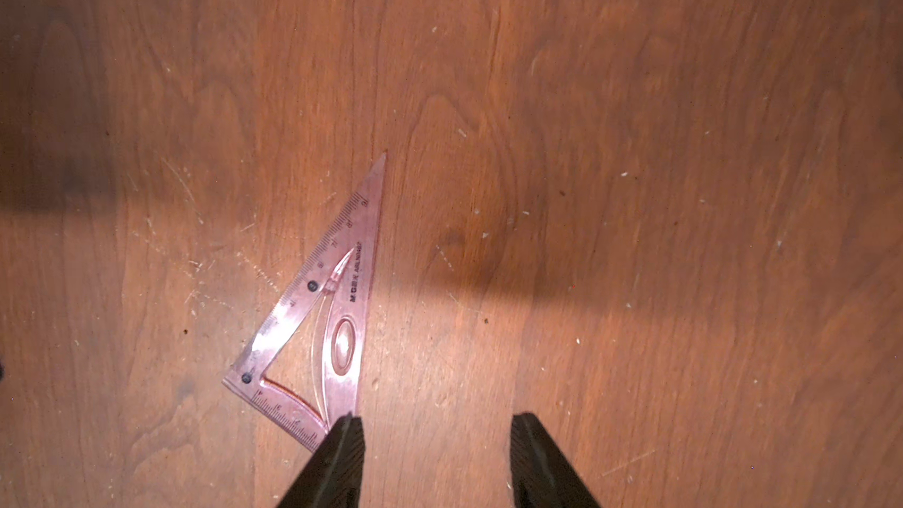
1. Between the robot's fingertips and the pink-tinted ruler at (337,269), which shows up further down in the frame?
the robot's fingertips
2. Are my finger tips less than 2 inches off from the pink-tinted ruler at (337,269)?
no
